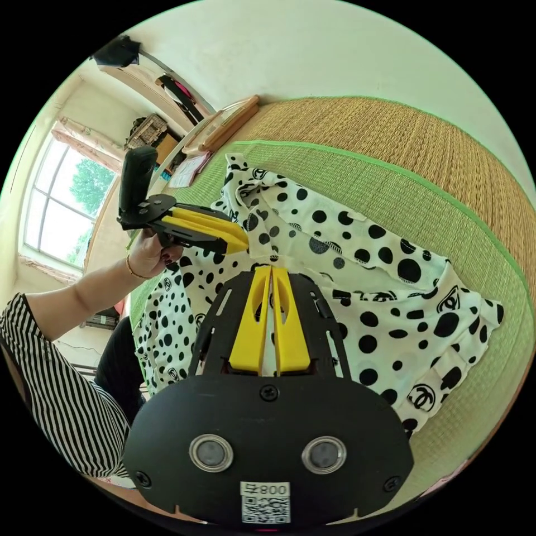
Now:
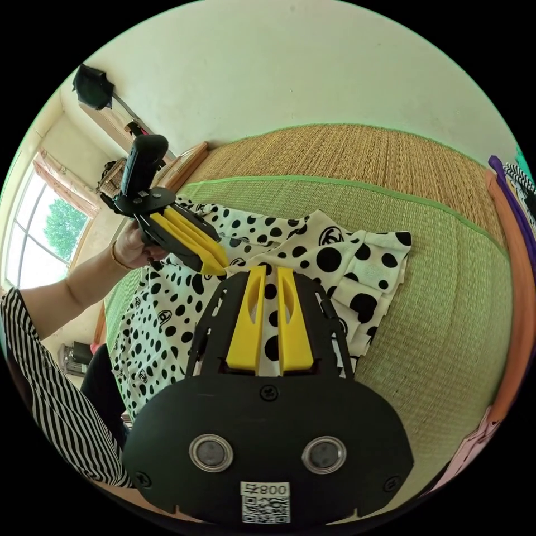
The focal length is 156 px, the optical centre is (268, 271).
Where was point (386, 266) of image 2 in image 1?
[479, 340]
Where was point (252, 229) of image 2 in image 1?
[348, 234]
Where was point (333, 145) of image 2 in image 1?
[438, 143]
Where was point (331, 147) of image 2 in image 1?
[438, 146]
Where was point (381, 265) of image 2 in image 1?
[477, 338]
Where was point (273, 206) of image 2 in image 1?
[378, 207]
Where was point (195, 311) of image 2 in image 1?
hidden
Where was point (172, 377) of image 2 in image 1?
hidden
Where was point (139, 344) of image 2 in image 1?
[169, 335]
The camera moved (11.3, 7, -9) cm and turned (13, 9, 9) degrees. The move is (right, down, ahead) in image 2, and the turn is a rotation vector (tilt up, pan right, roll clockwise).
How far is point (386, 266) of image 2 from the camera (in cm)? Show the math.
Same point in image 1: (479, 340)
Lens distortion: too large to triangulate
Estimated depth ≈ 17.9 cm
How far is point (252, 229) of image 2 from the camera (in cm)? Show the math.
Same point in image 1: (348, 234)
Lens distortion: too large to triangulate
Estimated depth ≈ 32.7 cm
